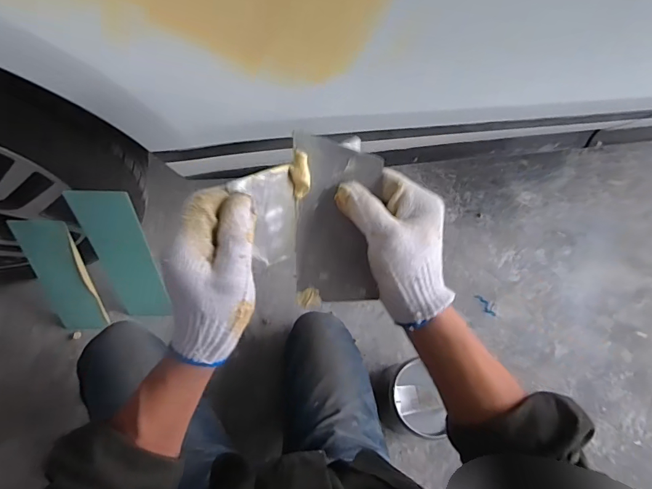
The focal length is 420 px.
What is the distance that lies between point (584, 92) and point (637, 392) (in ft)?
2.340

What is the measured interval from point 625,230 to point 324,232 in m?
1.079

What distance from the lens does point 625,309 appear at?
3.543 feet

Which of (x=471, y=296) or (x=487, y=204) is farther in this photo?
(x=487, y=204)

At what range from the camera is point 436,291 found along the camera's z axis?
1.117 feet

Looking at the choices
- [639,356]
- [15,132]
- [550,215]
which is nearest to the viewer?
[15,132]

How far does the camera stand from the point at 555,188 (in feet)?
3.969

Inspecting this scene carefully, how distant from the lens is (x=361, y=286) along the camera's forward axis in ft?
1.220

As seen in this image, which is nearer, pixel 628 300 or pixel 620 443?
pixel 620 443

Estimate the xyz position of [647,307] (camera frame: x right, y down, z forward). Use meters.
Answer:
(0.805, 0.158, 1.092)

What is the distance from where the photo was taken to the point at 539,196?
1.190 metres

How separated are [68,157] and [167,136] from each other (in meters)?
0.182

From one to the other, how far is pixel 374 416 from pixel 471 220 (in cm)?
61.2

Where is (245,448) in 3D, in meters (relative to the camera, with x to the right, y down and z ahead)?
(-0.178, 0.448, 0.913)

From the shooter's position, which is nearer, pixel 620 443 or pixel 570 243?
pixel 620 443

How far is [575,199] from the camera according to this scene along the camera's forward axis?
3.887 feet

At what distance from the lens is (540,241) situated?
1.134 meters

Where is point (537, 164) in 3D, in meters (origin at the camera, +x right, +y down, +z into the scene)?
(0.602, -0.229, 1.228)

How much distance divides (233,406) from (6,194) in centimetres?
61.3

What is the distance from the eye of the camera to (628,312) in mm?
1080

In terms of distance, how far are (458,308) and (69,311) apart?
91.3cm

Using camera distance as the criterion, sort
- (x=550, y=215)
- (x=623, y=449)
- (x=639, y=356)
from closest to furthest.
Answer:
1. (x=623, y=449)
2. (x=639, y=356)
3. (x=550, y=215)

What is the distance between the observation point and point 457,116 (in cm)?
66.8
